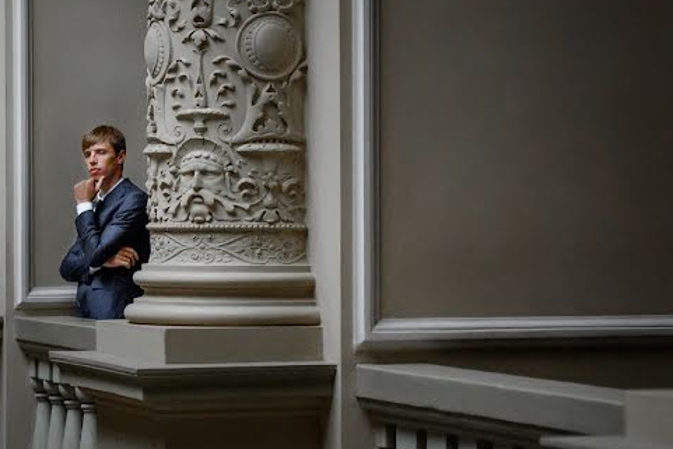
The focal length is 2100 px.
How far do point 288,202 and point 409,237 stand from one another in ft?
1.31

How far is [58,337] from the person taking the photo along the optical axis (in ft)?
29.4

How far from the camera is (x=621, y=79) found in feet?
23.2

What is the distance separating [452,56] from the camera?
266 inches

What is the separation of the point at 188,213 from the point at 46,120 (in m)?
2.94

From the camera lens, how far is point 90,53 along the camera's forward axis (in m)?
9.52

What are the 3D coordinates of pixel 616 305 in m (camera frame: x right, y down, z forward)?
(0.94, 0.27, 7.06)

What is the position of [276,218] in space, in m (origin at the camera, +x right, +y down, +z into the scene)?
(-0.19, -0.02, 6.71)

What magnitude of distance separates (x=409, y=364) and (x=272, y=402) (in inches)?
17.6

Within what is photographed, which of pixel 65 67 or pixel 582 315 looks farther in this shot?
pixel 65 67

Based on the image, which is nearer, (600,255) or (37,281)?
(600,255)

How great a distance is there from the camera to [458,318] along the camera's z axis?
22.1 feet

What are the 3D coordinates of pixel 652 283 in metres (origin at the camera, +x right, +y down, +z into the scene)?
(1.07, 0.20, 7.14)

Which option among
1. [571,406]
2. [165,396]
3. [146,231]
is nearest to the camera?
[571,406]

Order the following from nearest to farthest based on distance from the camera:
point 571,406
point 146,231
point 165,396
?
point 571,406, point 165,396, point 146,231

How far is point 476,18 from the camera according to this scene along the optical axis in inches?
267

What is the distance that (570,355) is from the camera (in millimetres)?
6899

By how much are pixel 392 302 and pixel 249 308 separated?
453 millimetres

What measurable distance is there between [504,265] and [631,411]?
2.48 metres

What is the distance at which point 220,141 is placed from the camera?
6699 millimetres

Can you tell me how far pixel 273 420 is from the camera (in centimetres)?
665

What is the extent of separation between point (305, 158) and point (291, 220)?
0.21 m

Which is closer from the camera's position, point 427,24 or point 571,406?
point 571,406
